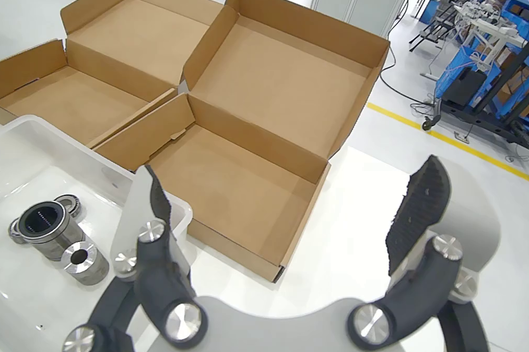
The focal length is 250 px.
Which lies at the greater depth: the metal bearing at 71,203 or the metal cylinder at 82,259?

metal bearing

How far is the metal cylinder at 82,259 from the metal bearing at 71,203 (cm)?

11

